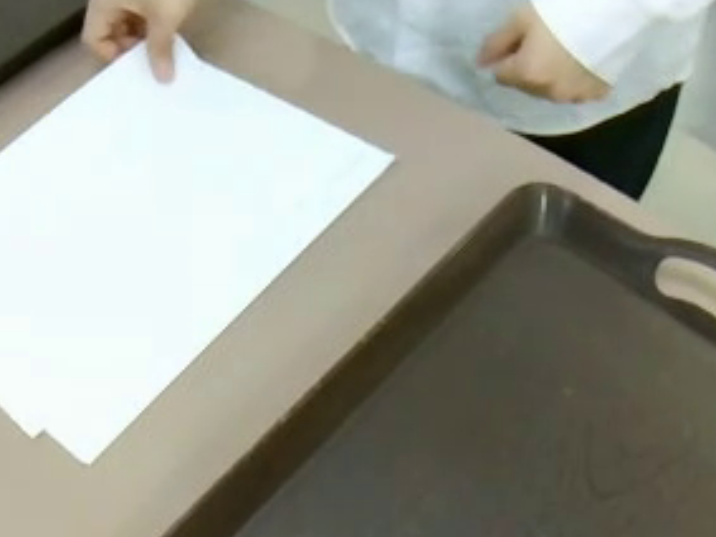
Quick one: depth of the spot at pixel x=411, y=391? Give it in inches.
Roughly 20.3 inches.
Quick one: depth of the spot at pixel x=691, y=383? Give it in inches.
Roughly 20.2 inches.
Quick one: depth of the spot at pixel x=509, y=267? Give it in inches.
Roughly 22.4 inches.
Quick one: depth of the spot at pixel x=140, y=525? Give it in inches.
Roughly 18.8 inches.
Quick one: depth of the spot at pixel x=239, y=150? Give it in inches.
Roughly 25.7 inches.
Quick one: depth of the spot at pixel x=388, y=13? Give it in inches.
Roughly 32.2 inches.
